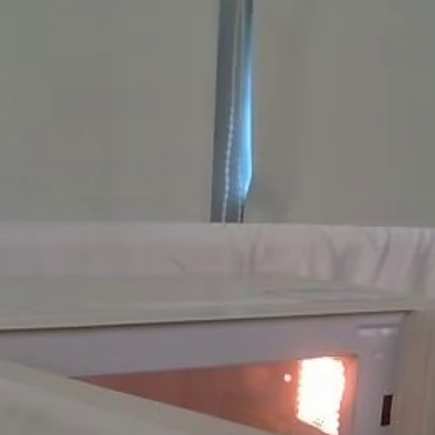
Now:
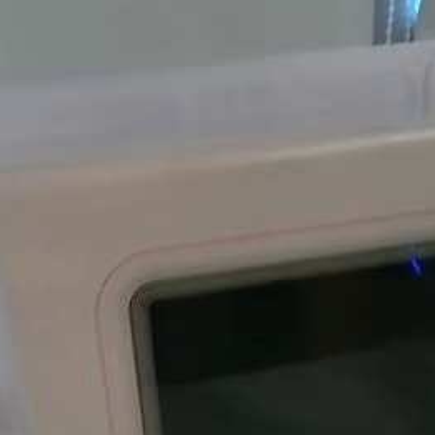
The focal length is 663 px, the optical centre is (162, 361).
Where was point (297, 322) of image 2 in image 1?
out of view
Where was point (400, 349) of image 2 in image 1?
out of view
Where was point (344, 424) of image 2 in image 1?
out of view
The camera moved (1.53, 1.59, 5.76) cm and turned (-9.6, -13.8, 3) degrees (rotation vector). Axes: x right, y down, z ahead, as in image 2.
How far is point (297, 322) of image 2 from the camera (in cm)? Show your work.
Same point in image 1: out of view, so can't triangulate
Depth by eye ≈ 32.0 cm
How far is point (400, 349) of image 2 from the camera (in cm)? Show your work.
Same point in image 1: out of view, so can't triangulate
Depth by eye ≈ 34.1 cm
